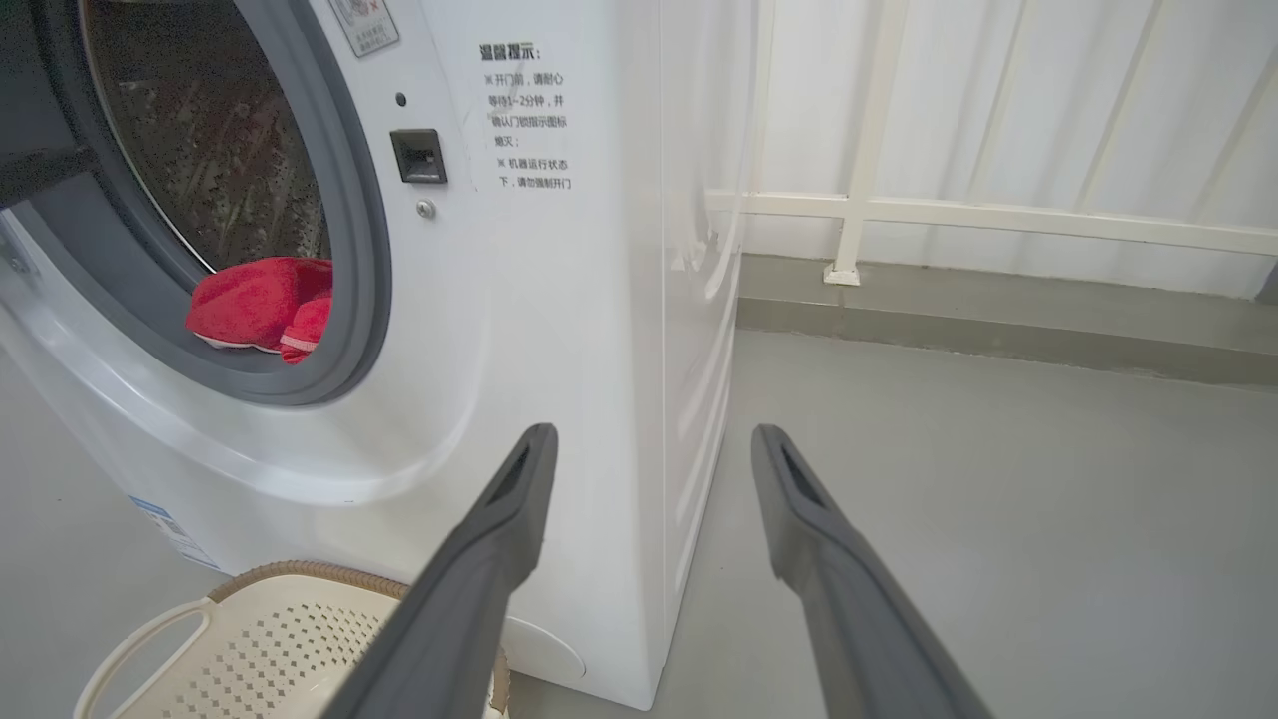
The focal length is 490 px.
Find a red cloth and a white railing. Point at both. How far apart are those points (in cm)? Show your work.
Red cloth: pixel (251, 298), depth: about 37.1 cm
White railing: pixel (859, 208), depth: about 100.0 cm
Offset in the image plane: about 81.9 cm
Depth offset = 100.0 - 37.1 = 62.9 cm
Straight-line distance = sqrt(offset in the image plane^2 + depth offset^2) = sqrt(81.9^2 + 62.9^2) = 103.3 cm
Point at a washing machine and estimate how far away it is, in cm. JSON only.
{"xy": [481, 146], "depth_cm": 18.1}
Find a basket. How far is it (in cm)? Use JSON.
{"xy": [295, 615], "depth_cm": 45.3}
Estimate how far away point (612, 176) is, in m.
0.175
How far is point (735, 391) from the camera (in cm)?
88.2
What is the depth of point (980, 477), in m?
0.687
